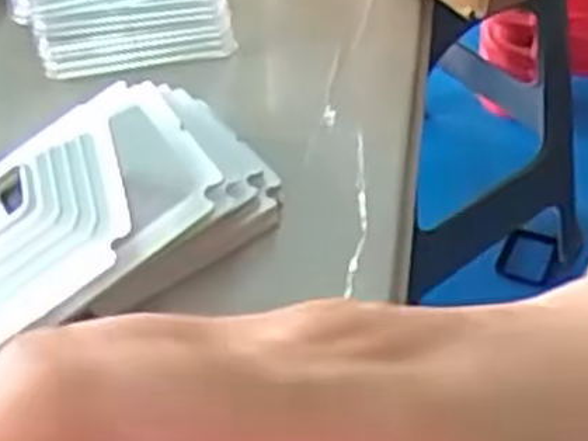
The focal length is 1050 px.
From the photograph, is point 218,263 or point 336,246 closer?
point 218,263

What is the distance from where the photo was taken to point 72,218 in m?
0.29

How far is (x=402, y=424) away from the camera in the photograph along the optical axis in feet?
0.46

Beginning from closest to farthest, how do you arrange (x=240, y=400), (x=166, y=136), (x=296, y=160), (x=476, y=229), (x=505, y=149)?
(x=240, y=400) < (x=166, y=136) < (x=296, y=160) < (x=476, y=229) < (x=505, y=149)

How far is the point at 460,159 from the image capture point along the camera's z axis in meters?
1.34

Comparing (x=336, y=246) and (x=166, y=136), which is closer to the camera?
(x=166, y=136)

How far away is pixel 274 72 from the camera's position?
397 mm

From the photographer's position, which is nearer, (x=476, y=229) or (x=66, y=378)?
(x=66, y=378)

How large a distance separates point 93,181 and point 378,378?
17.6 centimetres

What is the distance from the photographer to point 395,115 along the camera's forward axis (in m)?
0.39

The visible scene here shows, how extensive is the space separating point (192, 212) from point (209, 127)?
48mm

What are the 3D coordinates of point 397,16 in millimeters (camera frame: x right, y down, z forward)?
(42, -83, 422)

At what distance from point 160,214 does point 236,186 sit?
2.6 cm

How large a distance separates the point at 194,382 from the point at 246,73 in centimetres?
27.3

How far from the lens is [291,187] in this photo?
1.207 ft

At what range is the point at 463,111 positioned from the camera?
4.300ft

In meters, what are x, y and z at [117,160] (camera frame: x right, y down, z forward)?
(-0.051, -0.017, 0.309)

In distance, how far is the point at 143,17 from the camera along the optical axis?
393 millimetres

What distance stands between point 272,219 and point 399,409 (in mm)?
201

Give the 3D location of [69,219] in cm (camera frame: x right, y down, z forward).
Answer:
(-6.1, 0.0, 29.4)

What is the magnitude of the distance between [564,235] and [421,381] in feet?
3.85

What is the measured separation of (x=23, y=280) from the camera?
0.984ft

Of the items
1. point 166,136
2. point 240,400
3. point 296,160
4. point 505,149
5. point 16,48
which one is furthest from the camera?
point 505,149
